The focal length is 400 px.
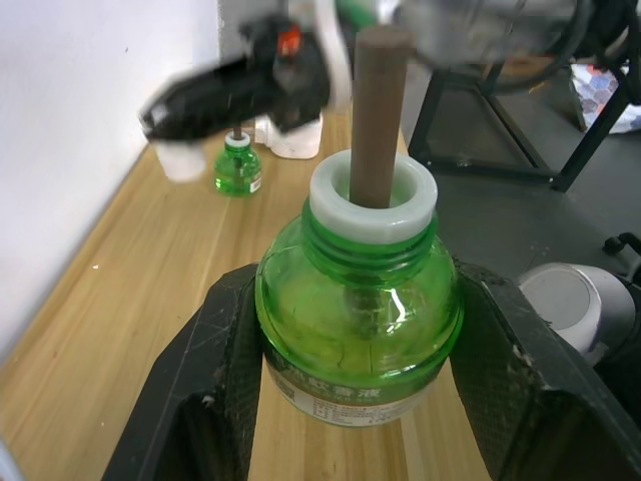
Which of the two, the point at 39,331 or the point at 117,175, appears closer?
the point at 39,331

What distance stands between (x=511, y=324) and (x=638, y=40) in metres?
0.272

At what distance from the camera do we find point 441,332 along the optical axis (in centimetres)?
7.4

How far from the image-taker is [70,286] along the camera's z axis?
28.2 centimetres

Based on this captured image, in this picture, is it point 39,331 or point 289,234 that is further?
point 39,331

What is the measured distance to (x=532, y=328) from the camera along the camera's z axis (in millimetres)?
64

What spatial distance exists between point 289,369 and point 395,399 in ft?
0.073

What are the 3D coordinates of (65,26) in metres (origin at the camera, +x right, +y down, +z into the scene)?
(-0.167, -0.140, 0.258)

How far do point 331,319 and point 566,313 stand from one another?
0.302 metres

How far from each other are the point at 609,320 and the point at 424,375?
281 mm

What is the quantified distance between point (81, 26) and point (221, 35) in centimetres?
40.3

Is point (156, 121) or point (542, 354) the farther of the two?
point (156, 121)

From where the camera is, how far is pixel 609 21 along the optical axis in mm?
236

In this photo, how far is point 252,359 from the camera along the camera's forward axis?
0.247 feet

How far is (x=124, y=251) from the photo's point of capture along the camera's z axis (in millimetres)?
314

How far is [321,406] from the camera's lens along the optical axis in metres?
0.078

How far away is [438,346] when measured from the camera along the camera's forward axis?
0.075 m

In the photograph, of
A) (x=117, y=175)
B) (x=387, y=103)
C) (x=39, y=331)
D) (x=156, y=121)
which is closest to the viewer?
(x=387, y=103)

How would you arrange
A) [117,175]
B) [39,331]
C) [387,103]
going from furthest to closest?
[117,175] > [39,331] > [387,103]

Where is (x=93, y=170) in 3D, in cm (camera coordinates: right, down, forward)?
(-17.6, -5.3, 30.8)

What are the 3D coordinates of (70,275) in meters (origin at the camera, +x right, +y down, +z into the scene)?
(-0.181, 0.026, 0.286)

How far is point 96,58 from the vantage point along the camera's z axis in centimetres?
29.7

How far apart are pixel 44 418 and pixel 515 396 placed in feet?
0.827
